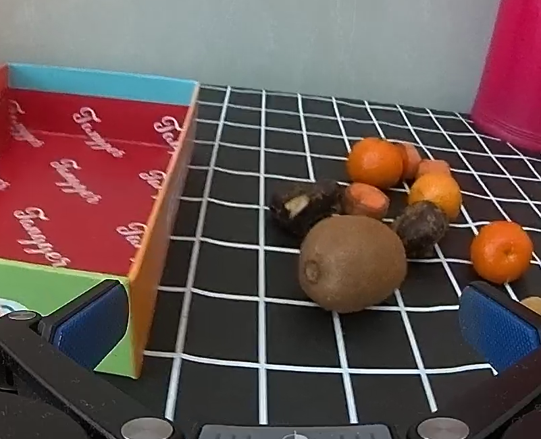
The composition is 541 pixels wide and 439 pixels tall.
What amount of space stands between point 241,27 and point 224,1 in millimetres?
38

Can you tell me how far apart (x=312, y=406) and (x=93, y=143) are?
0.279 m

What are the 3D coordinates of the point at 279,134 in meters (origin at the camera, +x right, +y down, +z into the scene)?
(0.008, -0.079, 0.464)

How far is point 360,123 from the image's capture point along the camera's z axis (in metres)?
0.512

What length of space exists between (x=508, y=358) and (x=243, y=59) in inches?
20.96

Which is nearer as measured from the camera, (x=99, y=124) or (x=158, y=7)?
(x=99, y=124)

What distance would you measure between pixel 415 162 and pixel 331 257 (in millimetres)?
182

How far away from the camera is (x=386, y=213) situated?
36.0 cm

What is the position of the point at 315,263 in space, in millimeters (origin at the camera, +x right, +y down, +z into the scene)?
(22, 22, 249)

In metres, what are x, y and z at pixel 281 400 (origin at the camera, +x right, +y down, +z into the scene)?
(0.004, 0.081, 0.214)

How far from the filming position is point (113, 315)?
122 mm

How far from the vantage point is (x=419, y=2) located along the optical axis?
0.544m

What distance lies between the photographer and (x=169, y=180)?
0.253 m

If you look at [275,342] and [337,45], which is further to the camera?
[337,45]

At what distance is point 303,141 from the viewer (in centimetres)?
45.4

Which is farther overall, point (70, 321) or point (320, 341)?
point (320, 341)

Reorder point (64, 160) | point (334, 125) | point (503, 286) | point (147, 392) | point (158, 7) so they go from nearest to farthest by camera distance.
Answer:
point (147, 392)
point (503, 286)
point (64, 160)
point (334, 125)
point (158, 7)

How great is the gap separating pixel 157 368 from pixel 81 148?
22.7 centimetres

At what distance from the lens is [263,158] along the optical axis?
418 mm

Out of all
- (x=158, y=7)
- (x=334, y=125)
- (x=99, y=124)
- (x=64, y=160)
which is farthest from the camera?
(x=158, y=7)

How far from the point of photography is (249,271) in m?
0.289

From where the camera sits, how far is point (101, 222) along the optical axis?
0.303m

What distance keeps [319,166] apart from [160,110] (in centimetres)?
13.8
